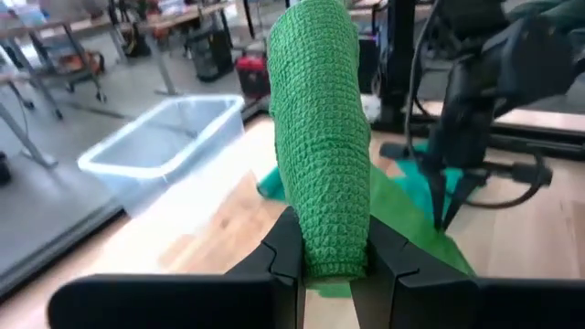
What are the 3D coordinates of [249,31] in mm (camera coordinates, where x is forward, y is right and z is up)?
(4365, -670, 2006)

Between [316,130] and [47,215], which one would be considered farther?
[47,215]

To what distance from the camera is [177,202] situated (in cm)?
46.7

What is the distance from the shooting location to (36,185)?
7.802 ft

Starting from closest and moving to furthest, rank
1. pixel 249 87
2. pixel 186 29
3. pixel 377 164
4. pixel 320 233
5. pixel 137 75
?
pixel 320 233 < pixel 377 164 < pixel 249 87 < pixel 186 29 < pixel 137 75

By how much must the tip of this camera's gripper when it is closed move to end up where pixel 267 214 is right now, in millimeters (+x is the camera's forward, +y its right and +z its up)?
(409, -57, -64)

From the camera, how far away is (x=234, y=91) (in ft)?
10.907

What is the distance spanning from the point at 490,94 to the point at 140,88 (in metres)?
4.395

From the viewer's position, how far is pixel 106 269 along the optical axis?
1.547 ft

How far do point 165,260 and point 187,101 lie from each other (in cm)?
32.3

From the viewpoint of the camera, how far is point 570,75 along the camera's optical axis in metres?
0.255

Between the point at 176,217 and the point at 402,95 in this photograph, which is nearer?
the point at 176,217

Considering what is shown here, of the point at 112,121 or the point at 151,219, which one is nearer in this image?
the point at 151,219

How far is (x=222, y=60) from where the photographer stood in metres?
3.873

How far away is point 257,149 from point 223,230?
0.253 meters

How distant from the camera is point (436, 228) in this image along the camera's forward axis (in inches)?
15.28

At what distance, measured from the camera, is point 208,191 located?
1.701ft

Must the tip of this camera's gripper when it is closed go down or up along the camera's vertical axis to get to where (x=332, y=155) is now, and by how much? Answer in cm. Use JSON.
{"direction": "up", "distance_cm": 2.2}

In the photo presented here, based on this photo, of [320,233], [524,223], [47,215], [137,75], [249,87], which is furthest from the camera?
[137,75]

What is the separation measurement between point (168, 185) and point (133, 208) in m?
0.133

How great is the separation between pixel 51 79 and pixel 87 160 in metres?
3.863

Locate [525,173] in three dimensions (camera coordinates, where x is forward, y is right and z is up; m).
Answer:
(0.305, 0.241, -0.006)

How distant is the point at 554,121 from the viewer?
589 millimetres

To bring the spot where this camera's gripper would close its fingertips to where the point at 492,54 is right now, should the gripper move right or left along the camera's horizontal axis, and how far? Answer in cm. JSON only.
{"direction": "right", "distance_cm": 17.9}

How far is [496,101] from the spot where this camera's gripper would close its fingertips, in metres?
0.277

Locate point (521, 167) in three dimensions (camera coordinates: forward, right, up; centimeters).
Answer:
(30.8, 23.9, -0.1)

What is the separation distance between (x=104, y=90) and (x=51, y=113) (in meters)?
0.729
